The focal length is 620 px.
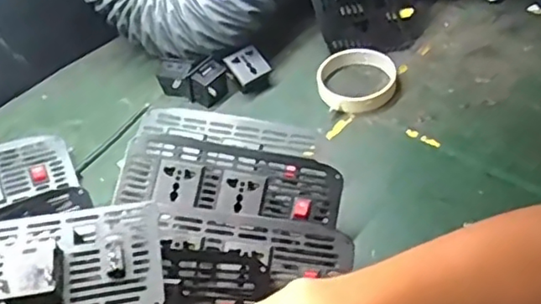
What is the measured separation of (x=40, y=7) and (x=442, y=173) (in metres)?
0.482

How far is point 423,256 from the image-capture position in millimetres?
370

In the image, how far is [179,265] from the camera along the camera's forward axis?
46.2cm

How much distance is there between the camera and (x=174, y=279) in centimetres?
45.4

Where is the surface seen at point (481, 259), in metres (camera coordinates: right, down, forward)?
(0.129, 0.065, 0.372)

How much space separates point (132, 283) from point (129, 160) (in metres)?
0.138

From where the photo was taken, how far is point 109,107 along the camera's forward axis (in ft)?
2.278

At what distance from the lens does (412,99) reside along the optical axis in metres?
0.635

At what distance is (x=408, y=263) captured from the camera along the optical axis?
1.202ft

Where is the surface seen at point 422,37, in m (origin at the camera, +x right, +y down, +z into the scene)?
(0.177, -0.134, 0.705)

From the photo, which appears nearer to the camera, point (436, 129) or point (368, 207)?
point (368, 207)

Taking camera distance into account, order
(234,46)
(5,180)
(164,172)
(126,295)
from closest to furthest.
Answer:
1. (126,295)
2. (164,172)
3. (5,180)
4. (234,46)

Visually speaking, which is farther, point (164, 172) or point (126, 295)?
point (164, 172)

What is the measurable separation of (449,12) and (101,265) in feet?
1.666

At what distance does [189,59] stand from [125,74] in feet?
0.315

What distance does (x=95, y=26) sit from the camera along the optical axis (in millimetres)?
770

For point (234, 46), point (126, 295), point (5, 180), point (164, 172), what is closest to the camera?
point (126, 295)

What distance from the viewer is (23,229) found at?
0.456 meters

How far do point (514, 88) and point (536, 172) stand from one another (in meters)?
0.109

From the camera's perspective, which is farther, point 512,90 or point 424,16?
point 424,16

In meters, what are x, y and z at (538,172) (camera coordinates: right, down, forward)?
(0.247, 0.019, 0.556)

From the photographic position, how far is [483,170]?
567 mm

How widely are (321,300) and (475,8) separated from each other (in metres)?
0.519
